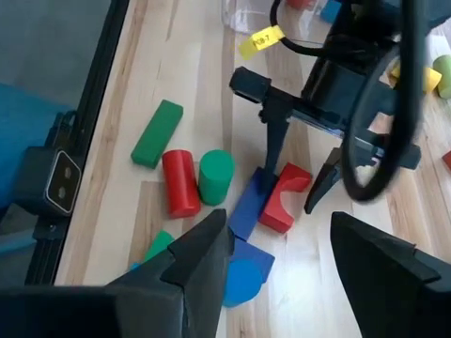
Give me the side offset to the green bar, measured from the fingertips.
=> Left: 110 millimetres.
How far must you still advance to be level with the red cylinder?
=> 159 millimetres.
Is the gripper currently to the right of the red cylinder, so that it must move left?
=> Yes.
